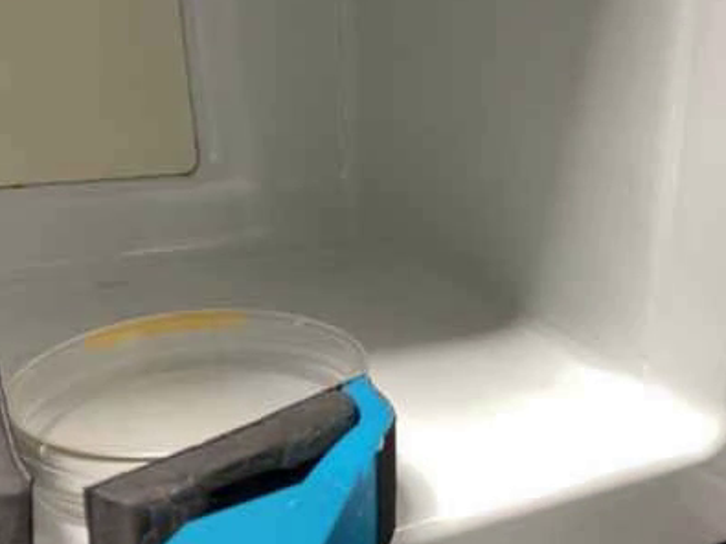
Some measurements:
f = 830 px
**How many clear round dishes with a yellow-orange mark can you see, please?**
There is one clear round dish with a yellow-orange mark.

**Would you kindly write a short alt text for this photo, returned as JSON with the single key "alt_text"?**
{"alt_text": "A blue and black gripper beside a clear round dish with a yellow-orange mark, inside a glossy white compartment."}

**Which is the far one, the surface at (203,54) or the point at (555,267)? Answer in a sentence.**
Between the surface at (203,54) and the point at (555,267), the object deeper in the scene is the surface at (203,54).

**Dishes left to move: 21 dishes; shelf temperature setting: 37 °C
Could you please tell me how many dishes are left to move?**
There are 21 dishes left to move.

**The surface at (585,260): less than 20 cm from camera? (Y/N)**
N

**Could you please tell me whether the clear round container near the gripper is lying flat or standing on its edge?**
The clear round container is lying flat.

